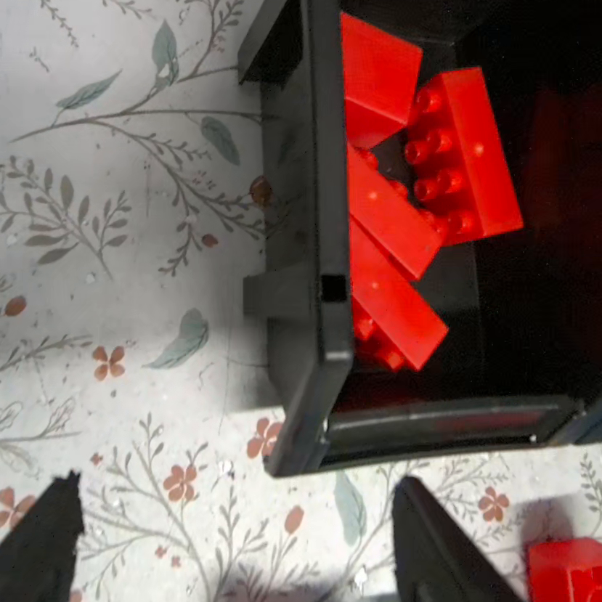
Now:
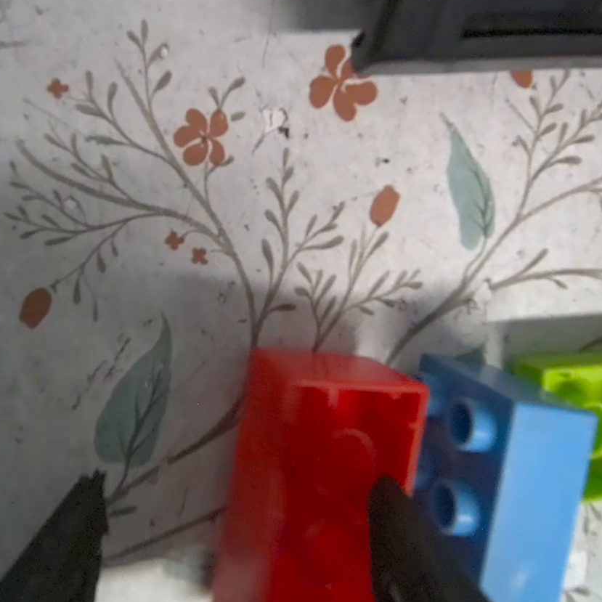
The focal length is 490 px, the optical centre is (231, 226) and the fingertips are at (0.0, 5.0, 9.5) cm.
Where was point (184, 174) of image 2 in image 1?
[169, 507]
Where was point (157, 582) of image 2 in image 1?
out of view
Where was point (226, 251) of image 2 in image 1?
[193, 557]
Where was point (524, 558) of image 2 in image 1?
out of view
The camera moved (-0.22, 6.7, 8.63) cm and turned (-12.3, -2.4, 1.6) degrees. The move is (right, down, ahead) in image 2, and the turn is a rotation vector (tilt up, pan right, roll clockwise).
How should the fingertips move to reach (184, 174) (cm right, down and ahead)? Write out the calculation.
In image 1: (169, 507)
Lens distortion: small, but non-square pixels can throw off triangulation
Depth ≈ 10.9 cm
Right of the camera = (x - centre x) × depth / focal length = (184 - 231) × 10.9 / 490 = -1.0 cm
Down from the camera = (y - centre y) × depth / focal length = (174 - 226) × 10.9 / 490 = -1.2 cm
From the fingertips = (right, down, depth) - fingertips = (-1.0, -1.2, 10.9) - (0.0, 5.0, 9.5) = (-1.0, -6.2, 1.4) cm
Would the fingertips close on that exact spot? no
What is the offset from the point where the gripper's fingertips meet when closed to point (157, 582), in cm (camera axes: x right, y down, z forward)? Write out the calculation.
In image 1: out of view, so can't triangulate
Depth ≈ 11.2 cm
Right of the camera ≈ -1.7 cm
Down from the camera ≈ 7.6 cm
From the fingertips = (right, down, depth) - fingertips = (-1.7, 7.6, 11.2) - (0.0, 5.0, 9.5) = (-1.7, 2.6, 1.7) cm
Would the fingertips close on that exact spot? no
